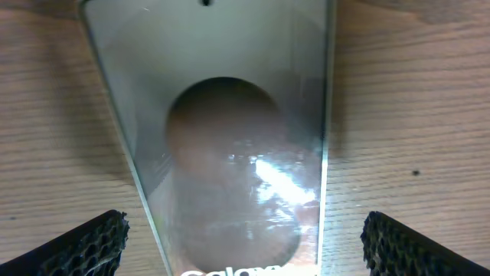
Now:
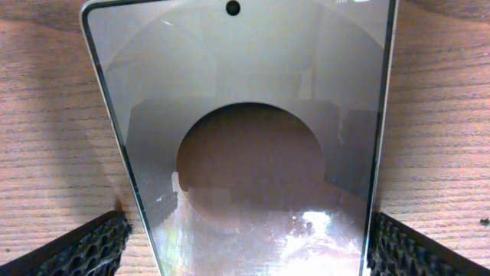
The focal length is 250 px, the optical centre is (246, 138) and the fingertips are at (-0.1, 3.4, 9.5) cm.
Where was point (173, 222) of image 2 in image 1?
[165, 186]
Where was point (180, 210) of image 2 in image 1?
[172, 174]
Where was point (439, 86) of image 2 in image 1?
[374, 62]
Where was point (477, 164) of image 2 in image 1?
[407, 125]
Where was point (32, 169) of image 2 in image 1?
[35, 142]
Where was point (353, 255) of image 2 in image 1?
[312, 203]
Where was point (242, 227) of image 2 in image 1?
[224, 184]
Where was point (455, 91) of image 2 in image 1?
[386, 67]
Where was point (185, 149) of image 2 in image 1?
[171, 120]
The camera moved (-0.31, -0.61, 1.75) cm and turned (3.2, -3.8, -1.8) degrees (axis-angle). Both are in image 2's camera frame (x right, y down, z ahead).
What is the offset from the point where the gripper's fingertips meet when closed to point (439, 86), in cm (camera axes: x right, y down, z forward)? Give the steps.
Same point in image 1: (374, 62)
Lens distortion: small
Corrected for the turn = (374, 62) rotated by (-3.2, 3.8, 1.8) degrees = (396, 79)
Disparity in x = 396 - 439 = -43 px
Pixels from centre = 396 - 246 = 150 px
Depth = (focal length × move right - pixels from centre × move ahead) / disparity = (250 × (-0.31) - 150 × 1.75) / (-43) = (-77.5 - 262.5) / (-43) = -340 / (-43) = 7.9 cm
Right of the camera = (x - centre x) × depth / focal length = (439 - 246) × 7.9 / 250 = 6.1 cm
Down from the camera = (y - centre y) × depth / focal length = (86 - 138) × 7.9 / 250 = -1.6 cm
From the fingertips = (right, down, depth) - fingertips = (6.1, -1.6, 7.9) - (-0.1, 3.4, 9.5) = (6.2, -5.0, -1.6) cm
Between the fingers? no
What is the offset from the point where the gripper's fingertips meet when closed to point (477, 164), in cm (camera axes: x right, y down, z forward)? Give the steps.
Same point in image 1: (407, 125)
Lens distortion: small
Corrected for the turn = (407, 125) rotated by (-3.2, 3.8, 1.8) degrees = (432, 144)
Disparity in x = 432 - 477 = -45 px
Pixels from centre = 432 - 246 = 186 px
Depth = (focal length × move right - pixels from centre × move ahead) / disparity = (250 × (-0.31) - 186 × 1.75) / (-45) = (-77.5 - 325.5) / (-45) = -403 / (-45) = 9.0 cm
Right of the camera = (x - centre x) × depth / focal length = (477 - 246) × 9.0 / 250 = 8.3 cm
Down from the camera = (y - centre y) × depth / focal length = (164 - 138) × 9.0 / 250 = 0.9 cm
From the fingertips = (right, down, depth) - fingertips = (8.3, 0.9, 9.0) - (-0.1, 3.4, 9.5) = (8.4, -2.5, -0.5) cm
Between the fingers? no
